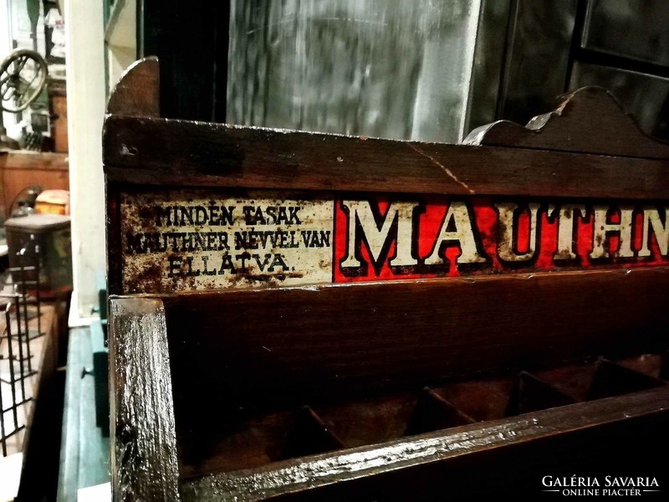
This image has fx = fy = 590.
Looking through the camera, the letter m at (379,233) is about 50 centimetres away.
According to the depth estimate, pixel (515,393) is 59 centimetres from the camera.
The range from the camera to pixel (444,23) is 64 centimetres.
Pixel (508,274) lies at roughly 56 centimetres from the camera.
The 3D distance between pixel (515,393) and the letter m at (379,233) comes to 23 centimetres.
